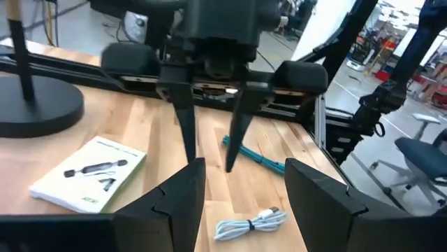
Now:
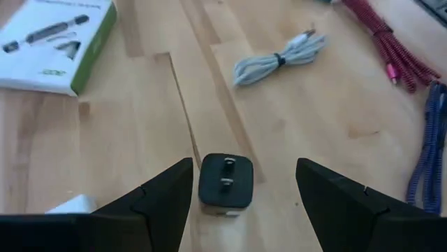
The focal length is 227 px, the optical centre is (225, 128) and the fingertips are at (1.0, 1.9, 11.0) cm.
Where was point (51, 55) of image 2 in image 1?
[93, 186]
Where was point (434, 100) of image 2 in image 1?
out of view
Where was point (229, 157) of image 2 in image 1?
out of view
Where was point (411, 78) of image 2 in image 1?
out of view
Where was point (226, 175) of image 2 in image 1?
out of view
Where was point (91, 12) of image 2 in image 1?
[130, 158]
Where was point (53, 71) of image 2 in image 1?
[91, 199]
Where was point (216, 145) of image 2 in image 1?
out of view
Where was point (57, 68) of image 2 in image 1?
[94, 197]
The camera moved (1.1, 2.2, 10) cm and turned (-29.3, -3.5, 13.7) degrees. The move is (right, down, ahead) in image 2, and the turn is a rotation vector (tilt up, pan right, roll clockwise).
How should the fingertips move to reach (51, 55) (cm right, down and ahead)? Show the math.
Same point in image 1: (93, 186)
Lens distortion: small
With the camera's turn undone = (93, 186) rotated by (29.3, 3.5, -13.7) degrees = (117, 95)
Parallax in x = 117 - 51 = 66 px
Pixels from centre = 117 - 225 = -108 px
Depth = (focal length · move right - pixels from centre · move ahead) / parallax = (227 · 1.1 - (-108) · 10) / 66 = (249.7 - (-1080)) / 66 = 1329.7 / 66 = 20.1 cm
Right of the camera ≈ -15.6 cm
Down from the camera ≈ -6.5 cm
From the fingertips = (right, down, depth) - fingertips = (-15.6, -6.5, 20.1) - (1.0, 1.9, 11.0) = (-16.6, -8.4, 9.1) cm
Between the fingers? no
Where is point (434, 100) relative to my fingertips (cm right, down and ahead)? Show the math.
Same point in image 1: out of view, so can't triangulate
Depth by eye ≈ 22.0 cm
Right of the camera ≈ 20.5 cm
Down from the camera ≈ -2.7 cm
From the fingertips = (right, down, depth) - fingertips = (20.5, -2.7, 22.0) - (1.0, 1.9, 11.0) = (19.5, -4.6, 11.0) cm
Between the fingers? no
